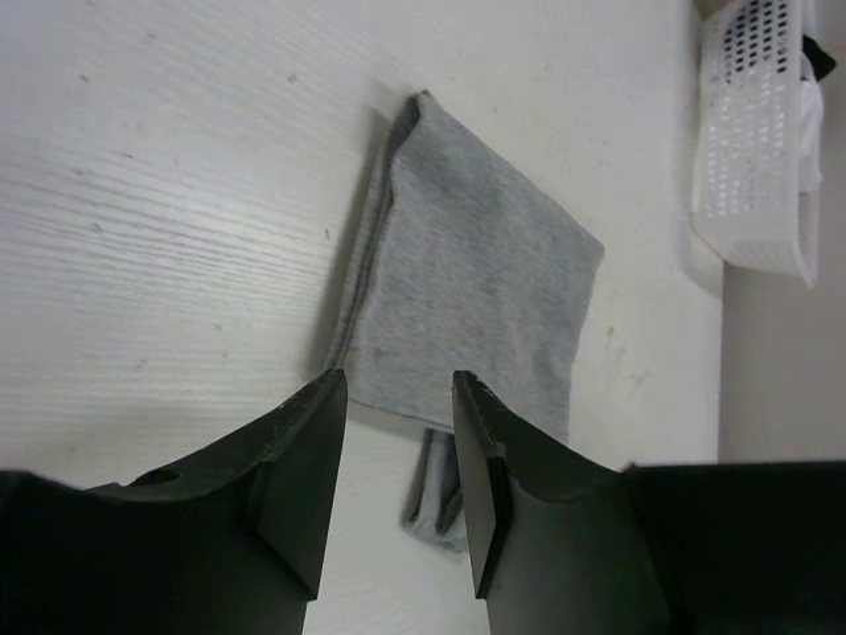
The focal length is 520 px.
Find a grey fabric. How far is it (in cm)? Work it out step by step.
Pixel: (471, 277)
Edges: (438, 429), (502, 159)
Size in pixels = sqrt((502 - 438)**2 + (429 - 159)**2) = 277 px
True size ~ 14.5 cm
Distance from the camera = focal length * true size / size in pixels = 520 * 14.5 / 277 = 27.2 cm
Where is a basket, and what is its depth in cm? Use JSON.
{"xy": [754, 214], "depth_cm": 56.2}
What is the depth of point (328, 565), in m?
0.224
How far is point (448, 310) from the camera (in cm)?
26.3
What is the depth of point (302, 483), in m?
0.096
